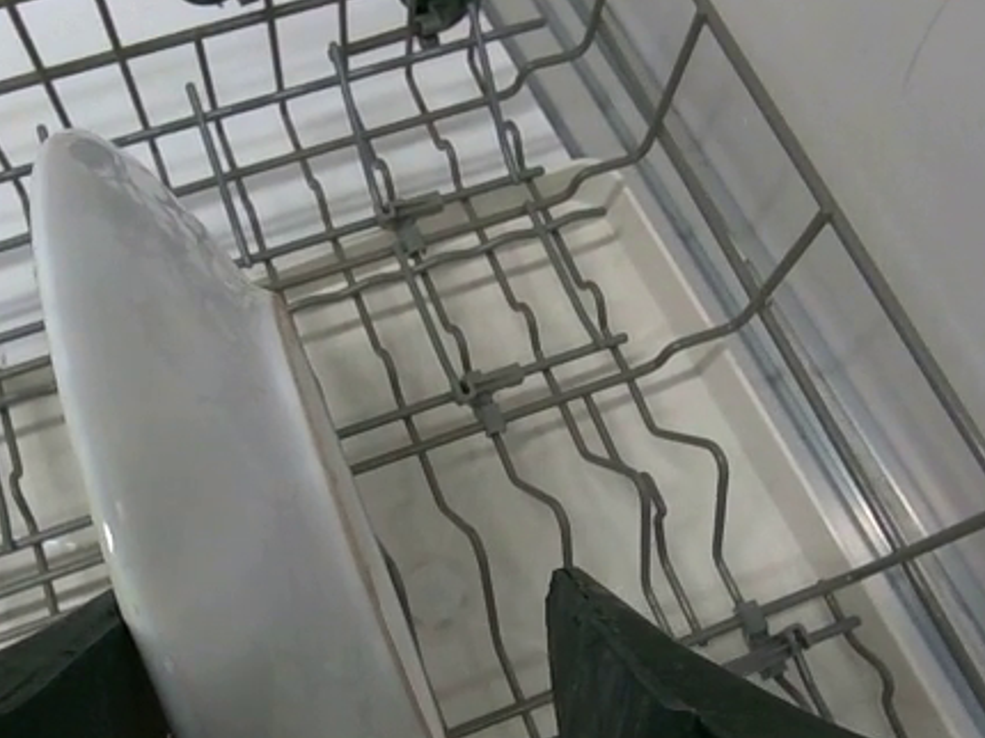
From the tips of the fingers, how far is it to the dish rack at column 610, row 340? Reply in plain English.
Right now, the dish rack is 9.2 inches from the gripper tips.
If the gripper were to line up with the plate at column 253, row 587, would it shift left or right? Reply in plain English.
Relative to the end effector, the plate falls on the left.
